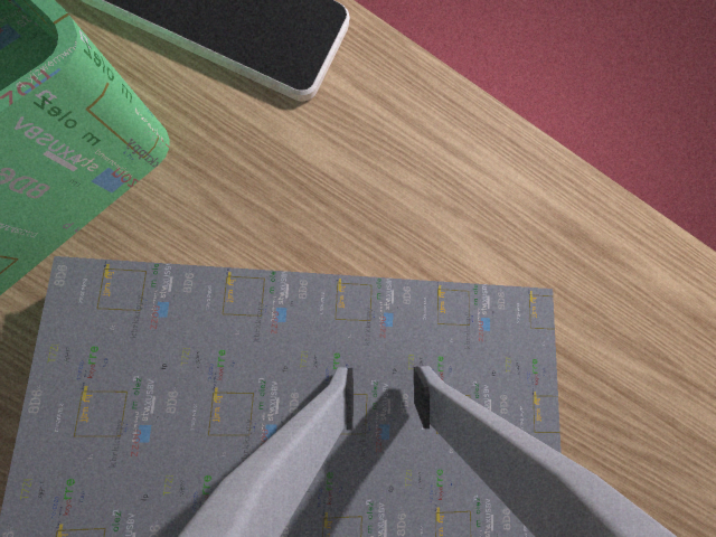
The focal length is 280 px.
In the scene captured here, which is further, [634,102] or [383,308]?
[634,102]

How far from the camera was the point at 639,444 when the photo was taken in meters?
0.178

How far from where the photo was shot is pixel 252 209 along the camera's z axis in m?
0.164

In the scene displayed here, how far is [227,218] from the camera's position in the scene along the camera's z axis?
0.161 m

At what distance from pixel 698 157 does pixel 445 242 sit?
6.081 ft

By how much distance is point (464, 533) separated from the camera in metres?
0.135

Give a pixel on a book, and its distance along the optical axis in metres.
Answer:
(243,364), 0.132 metres

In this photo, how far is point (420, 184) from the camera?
7.13 inches

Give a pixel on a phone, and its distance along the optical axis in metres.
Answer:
(247, 35), 0.170 metres

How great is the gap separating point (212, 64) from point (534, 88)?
1.430 m

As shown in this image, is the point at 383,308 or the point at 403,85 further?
the point at 403,85

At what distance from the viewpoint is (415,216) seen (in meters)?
0.178

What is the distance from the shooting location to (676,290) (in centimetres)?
19.7

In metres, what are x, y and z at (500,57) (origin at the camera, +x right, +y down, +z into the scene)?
(0.588, -0.869, 1.170)

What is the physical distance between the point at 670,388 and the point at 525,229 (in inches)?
5.54

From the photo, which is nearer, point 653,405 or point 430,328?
point 430,328

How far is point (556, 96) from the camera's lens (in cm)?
118.3

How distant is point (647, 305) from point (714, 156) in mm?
1825

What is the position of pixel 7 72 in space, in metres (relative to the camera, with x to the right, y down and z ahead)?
(-0.189, -0.106, 0.153)
